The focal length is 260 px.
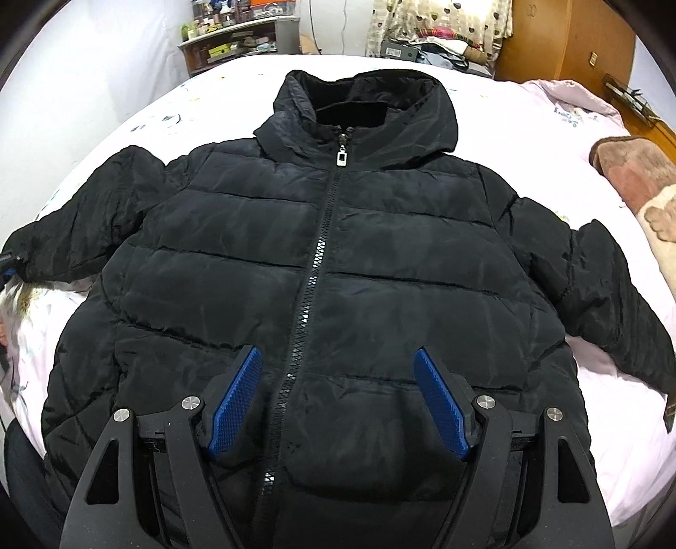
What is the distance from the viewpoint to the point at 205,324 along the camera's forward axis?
0.534 feet

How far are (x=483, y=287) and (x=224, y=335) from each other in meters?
0.192

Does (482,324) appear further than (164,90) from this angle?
No

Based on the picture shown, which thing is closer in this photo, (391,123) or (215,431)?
(215,431)

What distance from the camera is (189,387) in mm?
136

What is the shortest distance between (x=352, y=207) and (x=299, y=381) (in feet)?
0.504

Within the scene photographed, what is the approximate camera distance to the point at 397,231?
0.212 meters

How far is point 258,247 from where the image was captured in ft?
0.658

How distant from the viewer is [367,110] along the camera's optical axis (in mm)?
269

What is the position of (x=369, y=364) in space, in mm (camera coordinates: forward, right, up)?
(150, 20, -49)

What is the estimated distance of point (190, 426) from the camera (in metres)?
0.060

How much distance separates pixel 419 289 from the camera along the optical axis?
18.1cm

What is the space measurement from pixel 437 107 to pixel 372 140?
110 millimetres

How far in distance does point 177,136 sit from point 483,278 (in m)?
0.523

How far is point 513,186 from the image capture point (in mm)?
288

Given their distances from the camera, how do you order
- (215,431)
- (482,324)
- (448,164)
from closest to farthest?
(215,431) → (482,324) → (448,164)

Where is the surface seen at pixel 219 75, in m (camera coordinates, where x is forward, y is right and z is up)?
(0.565, -0.364, 0.650)
